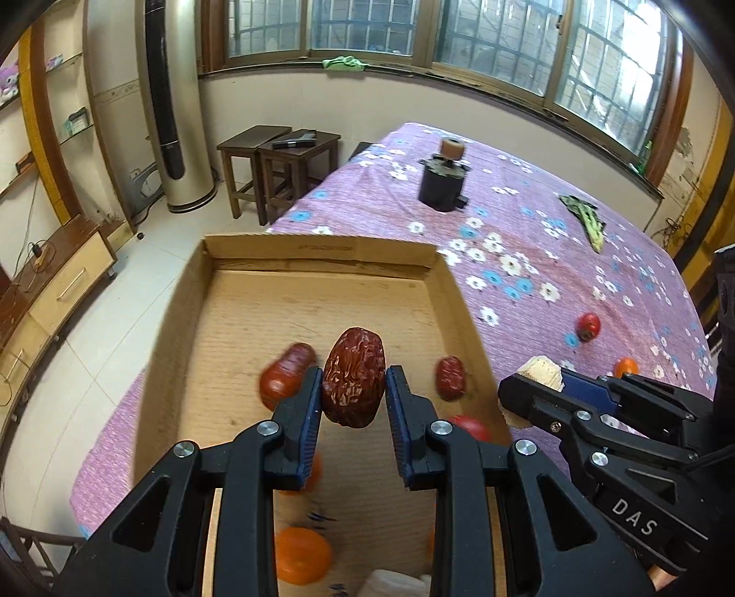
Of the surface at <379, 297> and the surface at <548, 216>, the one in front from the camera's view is the surface at <379, 297>.
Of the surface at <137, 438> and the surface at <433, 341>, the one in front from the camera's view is the surface at <137, 438>.
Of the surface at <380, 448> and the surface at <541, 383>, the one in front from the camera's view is the surface at <541, 383>.
